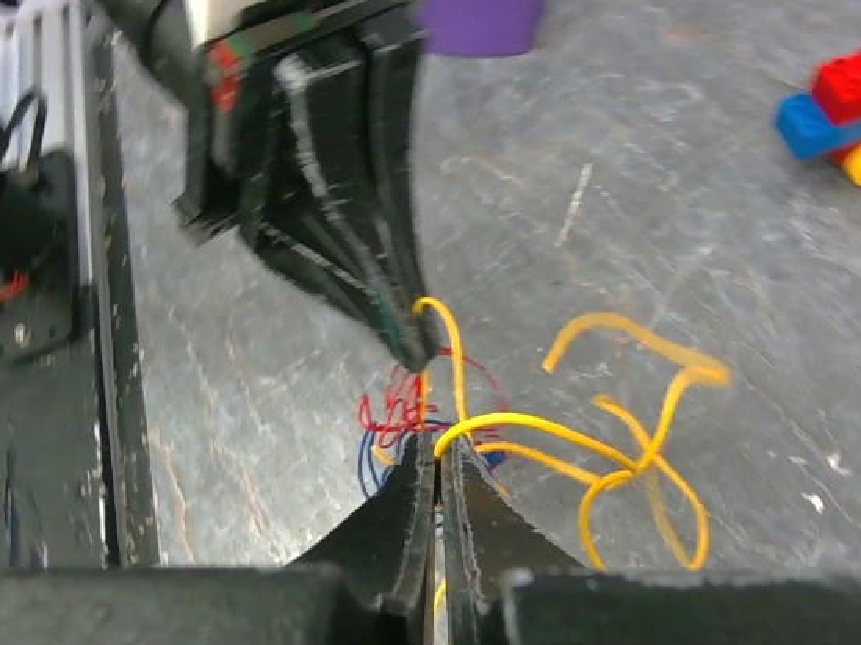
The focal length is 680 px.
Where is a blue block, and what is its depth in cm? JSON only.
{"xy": [811, 135], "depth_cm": 38.5}
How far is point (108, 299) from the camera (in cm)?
49.1
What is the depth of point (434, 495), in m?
0.110
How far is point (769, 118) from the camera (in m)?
0.452
